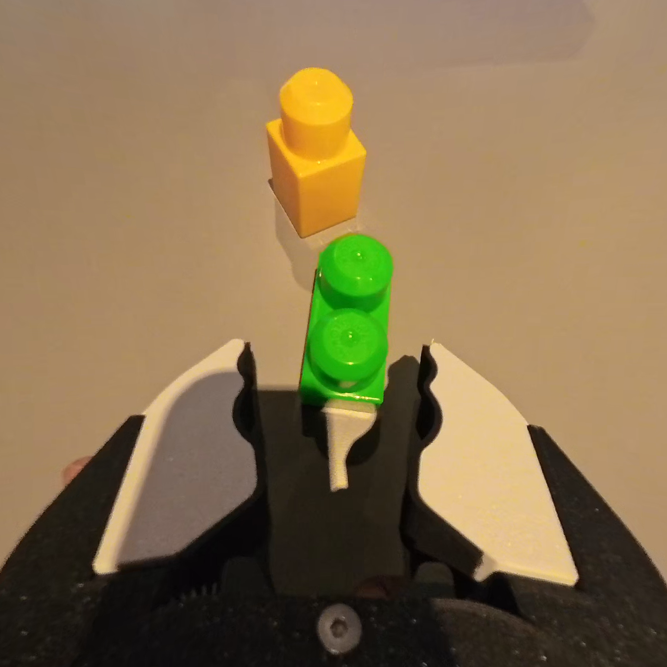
(1) Distance of the beige desk at (36, 163) from the lens? (in centimetres)
Solution: 19.7
(2) Distance of the upright yellow single-stud block at (315, 158) from the lens? (in centimetres)
Solution: 15.3
(3) Distance of the green two-stud plastic block at (349, 327) from the lens? (in centimetres)
Solution: 12.6
(4) Distance of the spot at (43, 367) from the lens? (in centimetres)
Solution: 15.5
